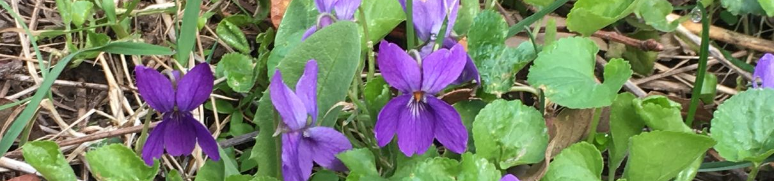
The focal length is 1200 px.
How long do you think the violet petal seen at column 287, row 103 is? No need to be exact. Say it as you would aloud.

One centimetre

How long do you think the purple violet flower seen at column 420, row 100 is? No need to be exact. Say it as you would aloud.

Two centimetres

The green leaf seen at column 577, row 74: how wide? No need to be exact. Say it as you would aloud.

Two centimetres

I want to know how far the brown stick seen at column 630, row 41 is from the purple violet flower seen at column 420, row 100. No need to be exact. Say it as you would aloud.

Ten centimetres

